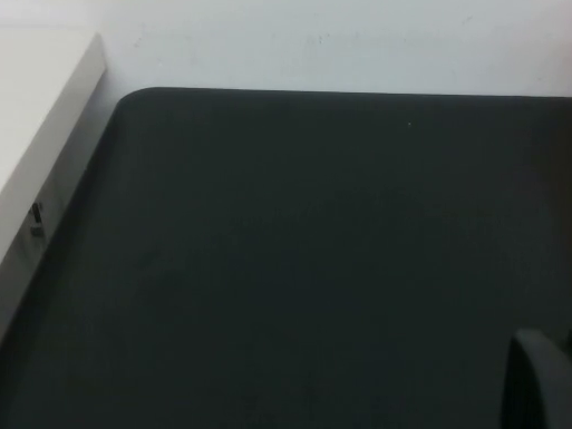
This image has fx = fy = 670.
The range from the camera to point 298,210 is 18 inches.
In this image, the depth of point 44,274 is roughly 16 inches.
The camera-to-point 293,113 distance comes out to 21 inches.
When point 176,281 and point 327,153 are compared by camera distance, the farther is point 327,153.
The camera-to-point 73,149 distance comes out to 22 inches.
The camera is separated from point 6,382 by 14 inches.
